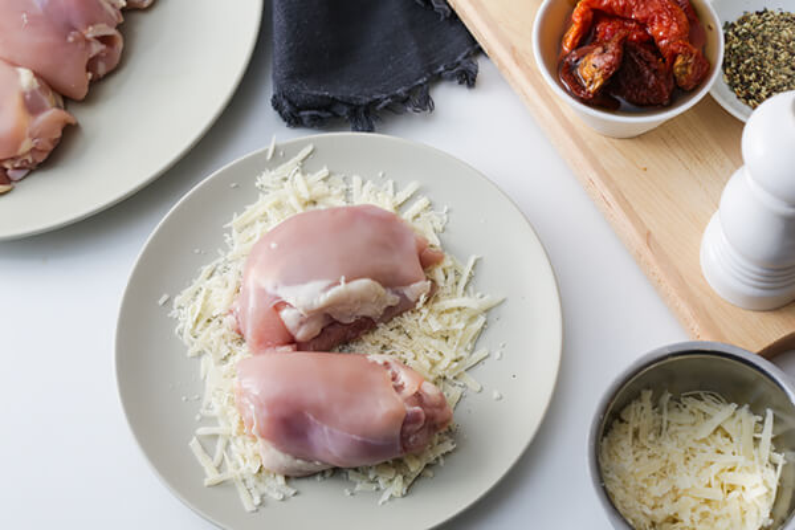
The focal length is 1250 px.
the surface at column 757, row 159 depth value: 553 mm
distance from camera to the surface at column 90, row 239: 708 mm
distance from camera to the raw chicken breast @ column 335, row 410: 598 mm
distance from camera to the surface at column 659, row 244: 640 mm
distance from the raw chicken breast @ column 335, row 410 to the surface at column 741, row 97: 268 mm
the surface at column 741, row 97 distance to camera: 654 mm
